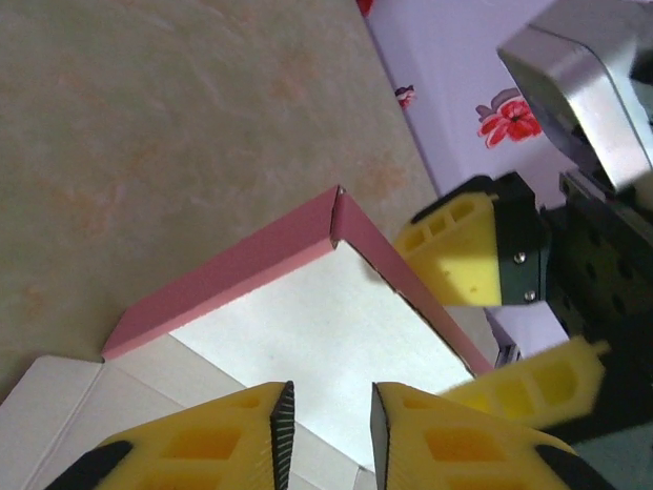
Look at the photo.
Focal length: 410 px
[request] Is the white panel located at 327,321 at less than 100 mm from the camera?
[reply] No.
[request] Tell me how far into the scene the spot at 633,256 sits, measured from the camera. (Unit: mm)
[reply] Approx. 117 mm.
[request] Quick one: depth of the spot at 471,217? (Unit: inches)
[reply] Approx. 6.5 in.
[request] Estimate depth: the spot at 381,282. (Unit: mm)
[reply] Approx. 134 mm.
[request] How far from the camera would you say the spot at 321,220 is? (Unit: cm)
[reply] Approx. 13.1 cm.
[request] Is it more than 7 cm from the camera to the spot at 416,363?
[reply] Yes.
